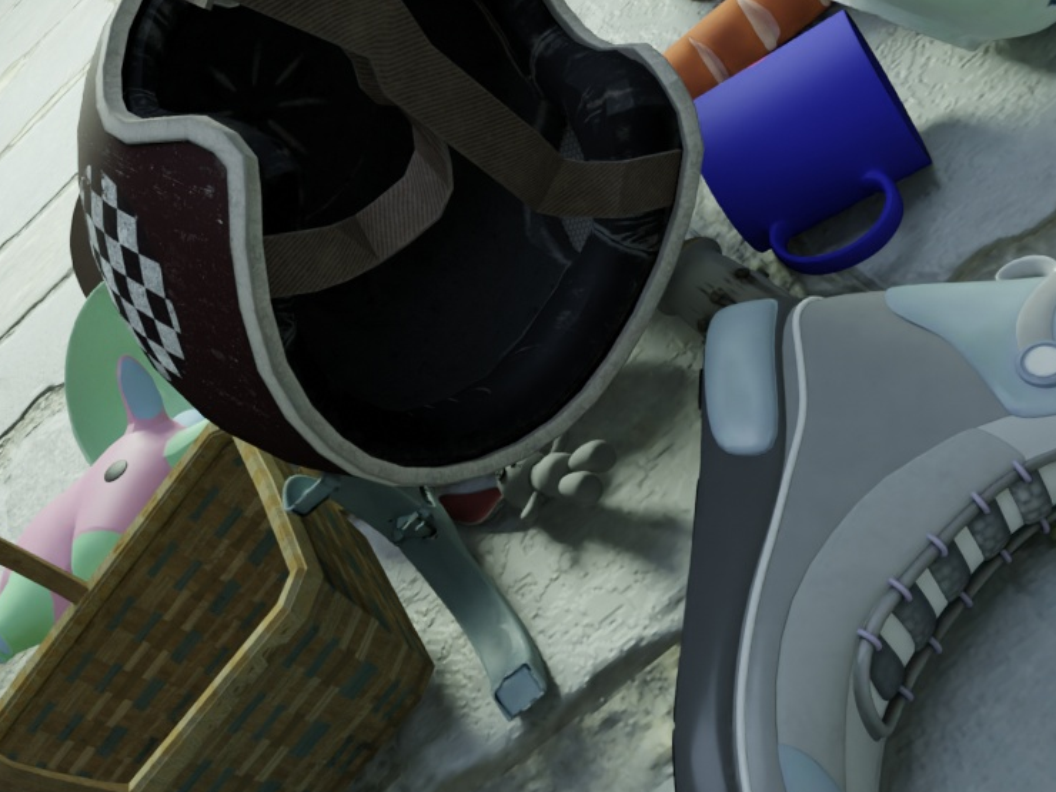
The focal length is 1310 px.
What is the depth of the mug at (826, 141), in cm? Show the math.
Opposite edges: (748, 66), (868, 258)
Physical span ≈ 10.3 cm
Apparent span = √((868 − 748)² + (258 − 66)²) = 226 px
Distance = focal length × physical span / apparent span = 1310 × 10.3 / 226 = 59.7 cm
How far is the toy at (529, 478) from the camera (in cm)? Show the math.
Opposite edges: (440, 503), (617, 458)
Physical span ≈ 8.7 cm
Apparent span = √((617 − 440)² + (503 − 458)²) = 183 px
Distance = focal length × physical span / apparent span = 1310 × 8.7 / 183 = 62.3 cm
